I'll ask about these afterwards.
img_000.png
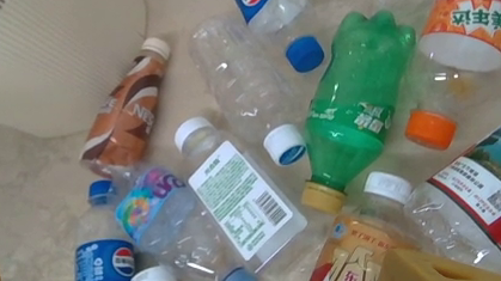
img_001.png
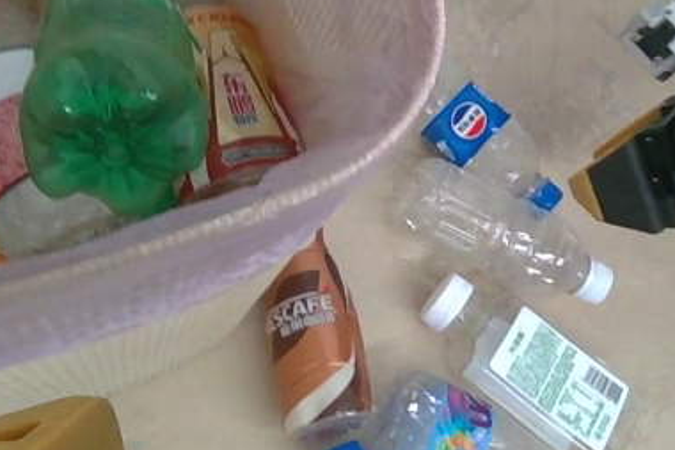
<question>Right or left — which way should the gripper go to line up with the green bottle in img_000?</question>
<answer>right</answer>
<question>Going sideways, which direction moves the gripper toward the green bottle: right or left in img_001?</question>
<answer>left</answer>
